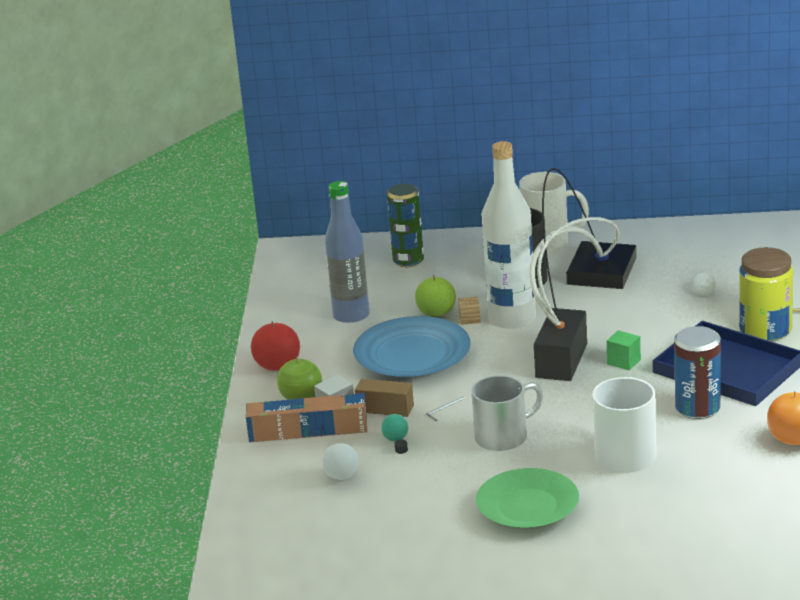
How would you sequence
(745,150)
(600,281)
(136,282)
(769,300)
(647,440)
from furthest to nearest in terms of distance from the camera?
(136,282) → (745,150) → (600,281) → (769,300) → (647,440)

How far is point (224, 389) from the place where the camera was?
477.6 centimetres

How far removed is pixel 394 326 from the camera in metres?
3.378

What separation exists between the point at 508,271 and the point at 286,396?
405 millimetres

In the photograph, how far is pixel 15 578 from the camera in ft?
13.825

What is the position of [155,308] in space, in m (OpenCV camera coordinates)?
(-0.587, 0.020, 5.125)

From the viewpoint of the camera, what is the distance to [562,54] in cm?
359.9

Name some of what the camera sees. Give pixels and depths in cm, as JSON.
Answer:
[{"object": "can", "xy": [405, 225], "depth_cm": 352.8}, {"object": "bottle", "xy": [507, 247], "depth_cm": 329.8}]

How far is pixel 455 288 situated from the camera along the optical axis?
11.468ft

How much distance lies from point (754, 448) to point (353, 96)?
1020 millimetres

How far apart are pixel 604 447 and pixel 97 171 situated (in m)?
3.009

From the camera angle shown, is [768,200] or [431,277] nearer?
[431,277]

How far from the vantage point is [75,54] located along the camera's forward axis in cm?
556.4

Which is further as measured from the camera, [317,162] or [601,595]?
[317,162]

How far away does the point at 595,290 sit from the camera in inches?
135.99

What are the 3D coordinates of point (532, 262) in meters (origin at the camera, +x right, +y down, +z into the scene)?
(0.201, -0.057, 3.245)

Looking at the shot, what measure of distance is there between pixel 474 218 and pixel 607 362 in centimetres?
59.0

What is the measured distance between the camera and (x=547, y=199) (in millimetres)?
3532
